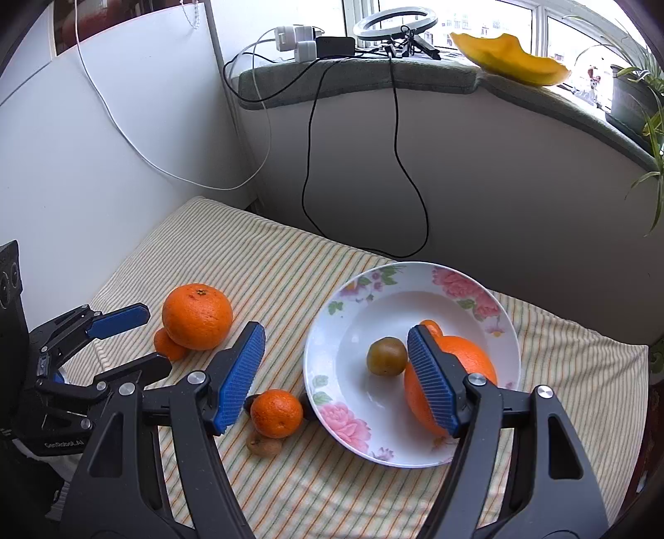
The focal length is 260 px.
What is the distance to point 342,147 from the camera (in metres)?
0.39

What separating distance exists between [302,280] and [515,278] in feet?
1.29

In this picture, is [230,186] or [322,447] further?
[230,186]

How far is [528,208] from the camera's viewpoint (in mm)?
295

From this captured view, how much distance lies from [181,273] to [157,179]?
206mm

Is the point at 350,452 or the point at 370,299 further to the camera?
the point at 370,299

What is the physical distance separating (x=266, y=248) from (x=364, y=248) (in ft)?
0.78

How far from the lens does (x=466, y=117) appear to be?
259 millimetres

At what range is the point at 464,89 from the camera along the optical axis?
0.757ft

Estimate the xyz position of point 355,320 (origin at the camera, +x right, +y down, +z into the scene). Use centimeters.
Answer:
(1.9, 5.1, 21.8)

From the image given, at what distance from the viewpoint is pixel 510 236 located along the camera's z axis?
345 mm

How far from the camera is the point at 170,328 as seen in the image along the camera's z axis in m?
0.19

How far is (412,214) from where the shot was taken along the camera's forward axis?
0.43 meters

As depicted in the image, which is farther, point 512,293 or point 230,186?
point 230,186

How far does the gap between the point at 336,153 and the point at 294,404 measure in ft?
1.24

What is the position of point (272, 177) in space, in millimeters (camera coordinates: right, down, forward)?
(-135, -187, 529)

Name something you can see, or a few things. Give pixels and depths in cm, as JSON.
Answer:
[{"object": "mandarin", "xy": [275, 414], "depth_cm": 14.8}, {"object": "floral plate", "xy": [328, 327], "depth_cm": 20.6}, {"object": "small orange", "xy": [168, 345], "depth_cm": 20.7}]

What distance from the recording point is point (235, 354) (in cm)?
8.6
